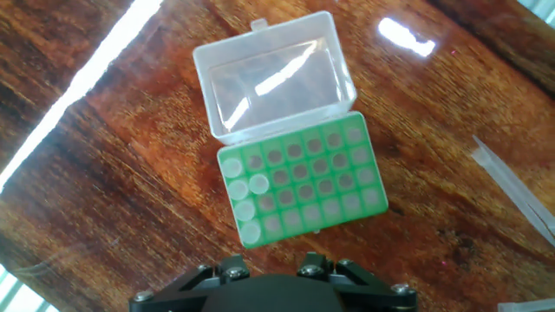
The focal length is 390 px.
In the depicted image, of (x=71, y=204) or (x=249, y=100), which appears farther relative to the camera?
(x=71, y=204)

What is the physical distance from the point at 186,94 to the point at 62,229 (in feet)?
0.70

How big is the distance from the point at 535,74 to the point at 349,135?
276 millimetres

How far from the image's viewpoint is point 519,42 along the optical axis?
0.45 m

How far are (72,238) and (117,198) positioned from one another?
0.07 m

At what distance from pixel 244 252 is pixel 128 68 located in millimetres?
252

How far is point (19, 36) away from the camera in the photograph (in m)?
0.46

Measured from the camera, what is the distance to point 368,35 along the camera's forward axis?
0.45 metres

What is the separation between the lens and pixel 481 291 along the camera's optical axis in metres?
0.45

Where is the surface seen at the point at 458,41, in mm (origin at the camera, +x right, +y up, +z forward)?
(202, 126, 447)

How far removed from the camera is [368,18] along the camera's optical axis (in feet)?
1.47

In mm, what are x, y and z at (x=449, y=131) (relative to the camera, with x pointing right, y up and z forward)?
(193, 24, 448)

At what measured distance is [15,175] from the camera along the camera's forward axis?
459 millimetres

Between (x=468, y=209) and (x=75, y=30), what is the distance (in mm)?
496

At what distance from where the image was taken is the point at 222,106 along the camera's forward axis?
15.97 inches

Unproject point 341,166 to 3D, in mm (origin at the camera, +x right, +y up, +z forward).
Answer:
(50, -12, 318)

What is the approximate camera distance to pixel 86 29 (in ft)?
1.49

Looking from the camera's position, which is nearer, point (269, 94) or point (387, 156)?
point (269, 94)

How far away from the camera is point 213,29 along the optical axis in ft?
1.48

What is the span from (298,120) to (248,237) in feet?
0.35
